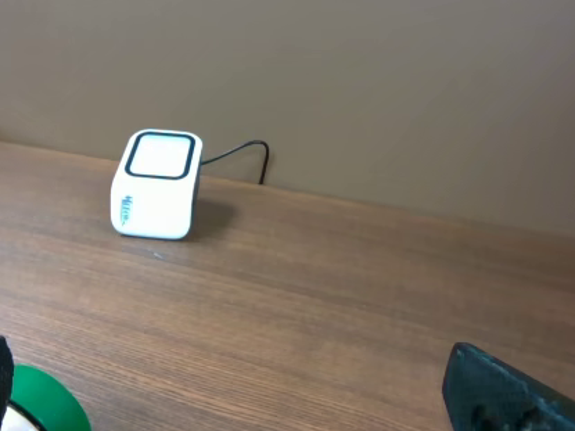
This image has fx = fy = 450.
How much approach distance remains between the fingertips and the white scanner? Measure in metres.
0.366 m

Tell me how much farther the gripper must advance to line up with the green lid. Measure in metres.
0.093 m

What is the lateral distance, with direction, from the gripper tips to the white scanner? Measure in metres.
left by 0.081 m

The green lid on the left side of the tool?
yes

vertical gripper-frame offset to the green lid? Measure in metres.
down by 0.118 m

